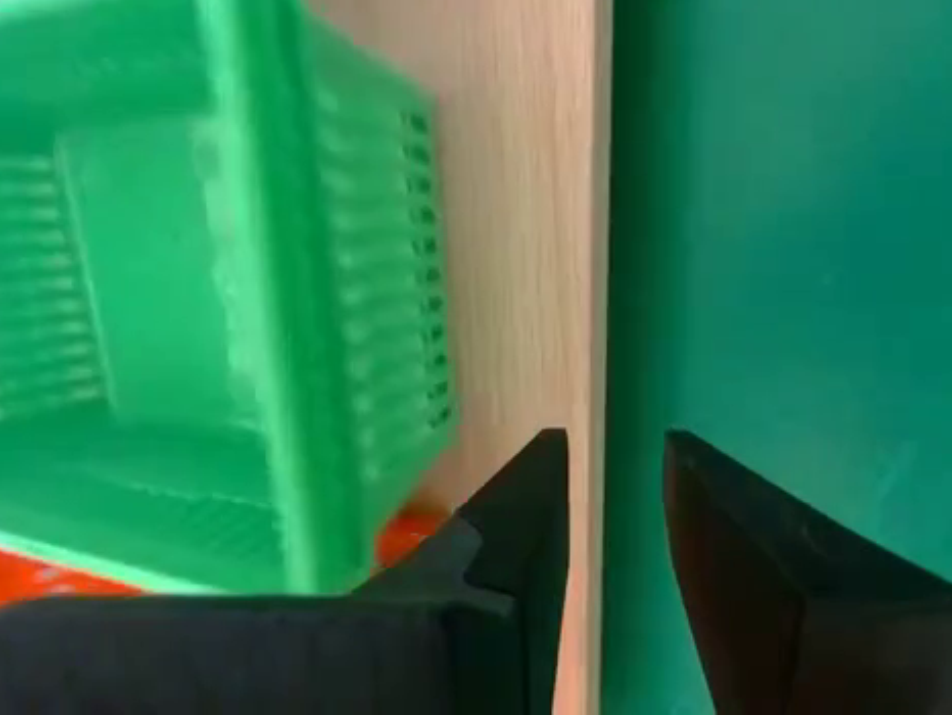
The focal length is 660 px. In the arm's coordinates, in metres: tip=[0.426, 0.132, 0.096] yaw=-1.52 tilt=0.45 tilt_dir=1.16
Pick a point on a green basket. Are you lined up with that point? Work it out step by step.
Green basket: at (174, 387)
Going straight down, the gripper lands at: (717, 371)
Gap right in the picture ≈ -0.163 m
Gap up in the picture ≈ -0.007 m
Picture right, in the arm's axes = (cos(yaw), sin(yaw)) = (cos(-1.52), sin(-1.52)) = (0.051, -0.999)
Picture up, in the arm's axes = (-sin(yaw), cos(yaw)) = (0.999, 0.051)
Move = gap right × picture right + gap up × picture up = -0.163 × (0.051, -0.999) + (-0.007) × (0.999, 0.051) = (-0.015, 0.162) m
Target = tip + move = (0.426, 0.132) + (-0.015, 0.162) = (0.411, 0.294) m
Distance to move = √((-0.015)² + 0.162²) = 0.163 m
Lined up (within 0.02 m)? 0.163 ≥ 0.02, so no
